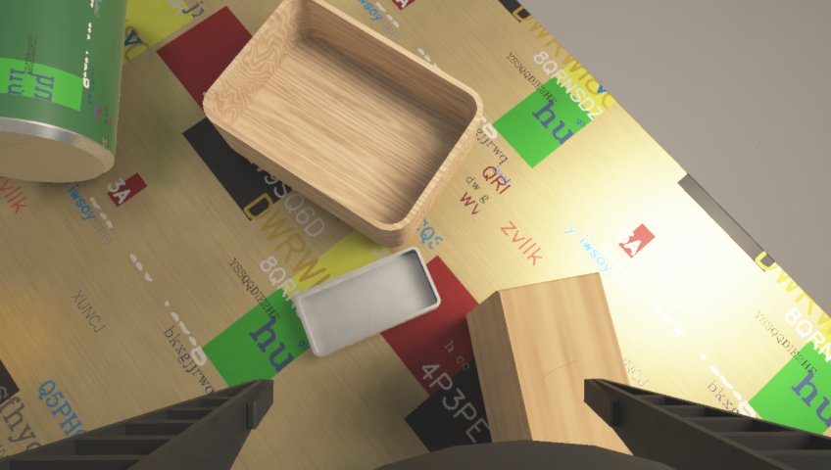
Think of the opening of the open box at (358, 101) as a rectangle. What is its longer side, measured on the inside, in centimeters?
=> 11.9
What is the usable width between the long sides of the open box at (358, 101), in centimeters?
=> 8.3
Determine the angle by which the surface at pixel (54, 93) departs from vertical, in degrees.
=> 45
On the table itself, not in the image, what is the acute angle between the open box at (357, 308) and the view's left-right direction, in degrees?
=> 23
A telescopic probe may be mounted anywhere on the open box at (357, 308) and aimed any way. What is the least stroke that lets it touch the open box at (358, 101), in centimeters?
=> 0.5
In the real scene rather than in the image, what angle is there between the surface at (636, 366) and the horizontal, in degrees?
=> 0
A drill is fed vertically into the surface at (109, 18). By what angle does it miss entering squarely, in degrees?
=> 82
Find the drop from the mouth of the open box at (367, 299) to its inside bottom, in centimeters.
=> 1.0
